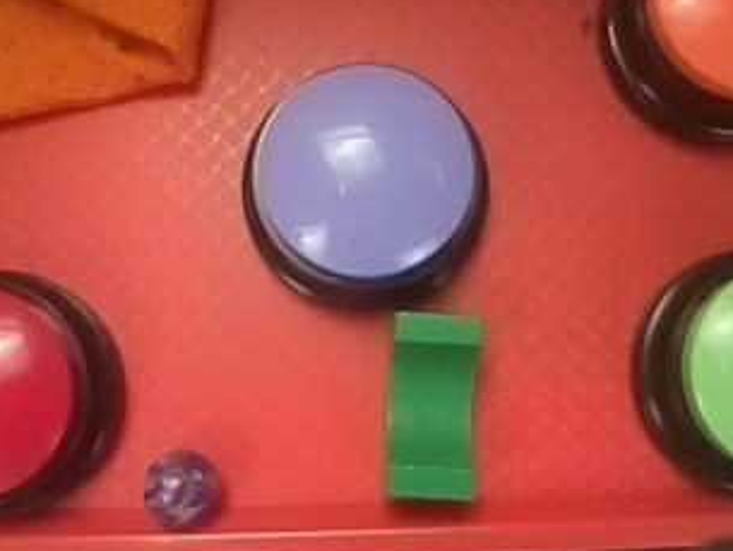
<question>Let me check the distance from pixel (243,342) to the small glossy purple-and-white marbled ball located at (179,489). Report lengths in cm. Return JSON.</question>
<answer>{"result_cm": 5.8}</answer>
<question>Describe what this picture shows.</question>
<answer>A red textured surface holds four domed buttons with black bases in blue-purple, red, orange and light green, along with a green block, a small marbled purple ball and a piece of orange fabric.</answer>
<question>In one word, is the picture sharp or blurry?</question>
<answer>Blurry</answer>
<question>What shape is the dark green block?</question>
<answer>It is a rectangular block with a curved section scooped out, like a small arch or bridge.</answer>
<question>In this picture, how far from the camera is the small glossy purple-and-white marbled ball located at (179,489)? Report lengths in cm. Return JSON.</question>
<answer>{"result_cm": 25.3}</answer>
